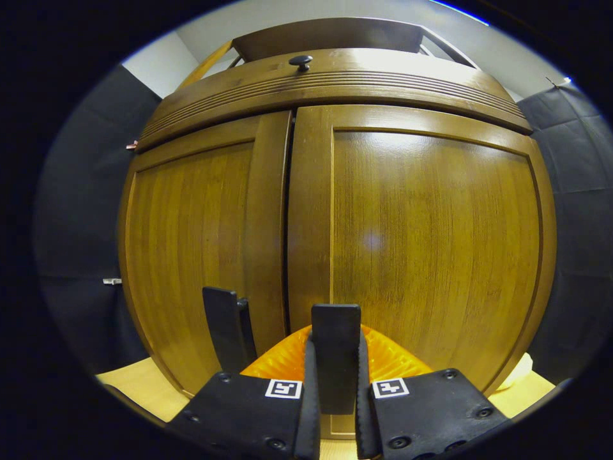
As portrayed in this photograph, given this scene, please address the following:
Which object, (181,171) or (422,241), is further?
(181,171)

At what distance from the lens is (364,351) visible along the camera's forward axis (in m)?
0.093

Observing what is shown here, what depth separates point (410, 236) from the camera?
0.441 ft

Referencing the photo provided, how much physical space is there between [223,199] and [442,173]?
18.6 centimetres

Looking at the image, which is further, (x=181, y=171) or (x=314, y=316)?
(x=181, y=171)

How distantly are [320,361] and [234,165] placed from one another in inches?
7.35

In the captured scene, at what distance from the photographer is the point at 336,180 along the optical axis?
0.148m

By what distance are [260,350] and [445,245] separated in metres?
0.188

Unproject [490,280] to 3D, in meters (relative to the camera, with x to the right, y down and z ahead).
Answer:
(0.153, 0.048, 0.115)

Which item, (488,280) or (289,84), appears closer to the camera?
(488,280)

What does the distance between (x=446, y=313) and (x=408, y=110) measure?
0.657 ft

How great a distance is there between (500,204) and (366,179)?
0.124 meters

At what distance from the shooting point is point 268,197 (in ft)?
0.527

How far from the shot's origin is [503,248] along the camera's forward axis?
4.43 inches

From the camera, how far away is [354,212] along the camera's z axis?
0.473 ft

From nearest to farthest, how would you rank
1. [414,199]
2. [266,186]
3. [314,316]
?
[314,316] → [414,199] → [266,186]

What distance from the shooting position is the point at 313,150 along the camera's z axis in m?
0.151

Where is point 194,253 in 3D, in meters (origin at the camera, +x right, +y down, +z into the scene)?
(-0.110, 0.025, 0.177)

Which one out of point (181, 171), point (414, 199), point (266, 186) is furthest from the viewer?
point (181, 171)

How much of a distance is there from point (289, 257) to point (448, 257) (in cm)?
12.2

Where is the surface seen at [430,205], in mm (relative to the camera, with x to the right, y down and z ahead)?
(91, -22, 131)

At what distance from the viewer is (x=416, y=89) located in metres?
0.136

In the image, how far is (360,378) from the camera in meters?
0.066
